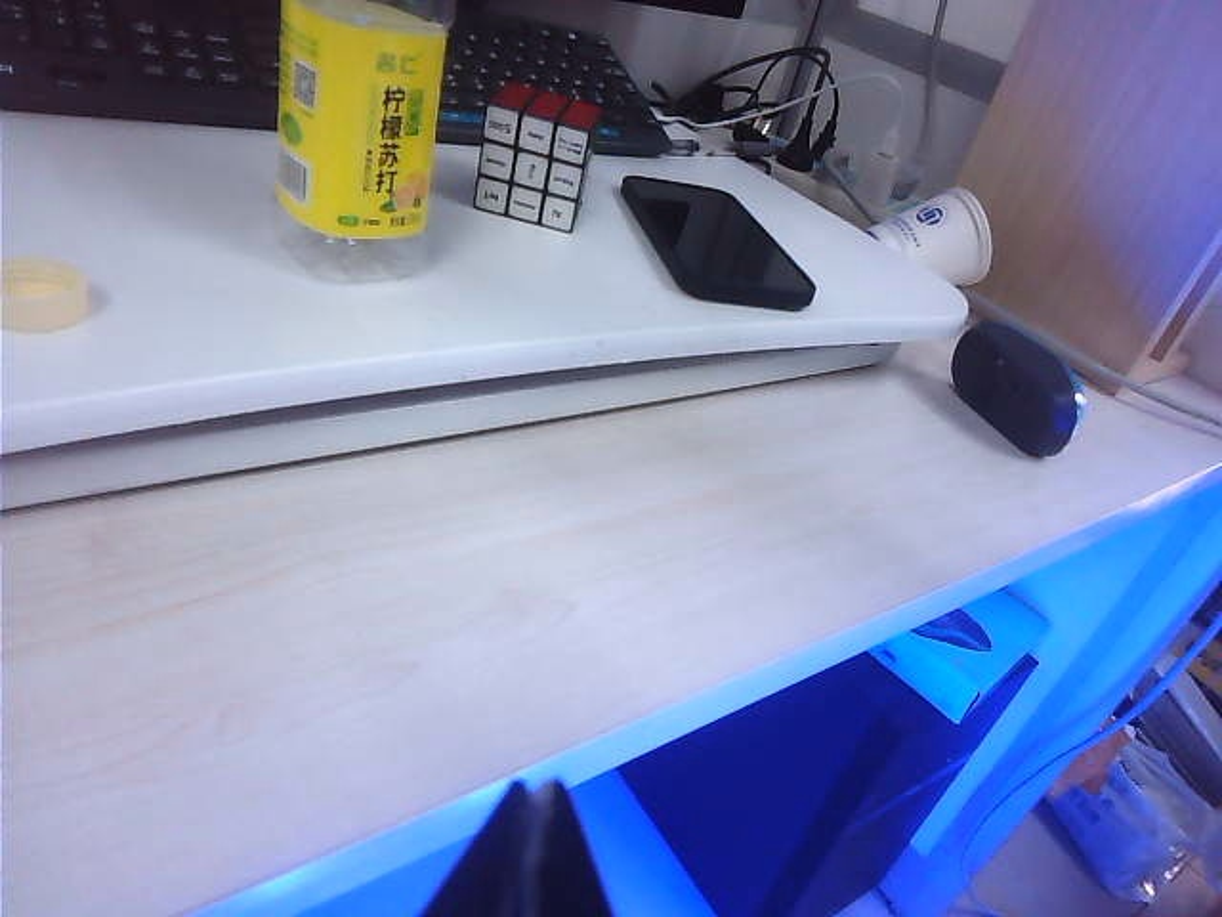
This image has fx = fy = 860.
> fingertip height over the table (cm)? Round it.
15
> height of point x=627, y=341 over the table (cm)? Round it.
5
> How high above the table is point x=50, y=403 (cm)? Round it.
6
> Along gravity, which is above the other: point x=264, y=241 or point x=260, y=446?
point x=264, y=241
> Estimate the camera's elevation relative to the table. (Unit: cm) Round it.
24
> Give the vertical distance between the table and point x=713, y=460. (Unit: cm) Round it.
0
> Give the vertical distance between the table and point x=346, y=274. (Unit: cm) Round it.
6
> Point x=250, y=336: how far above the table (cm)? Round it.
6
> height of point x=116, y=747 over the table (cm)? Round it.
0
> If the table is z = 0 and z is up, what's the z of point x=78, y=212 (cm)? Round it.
6
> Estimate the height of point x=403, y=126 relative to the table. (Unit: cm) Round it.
13
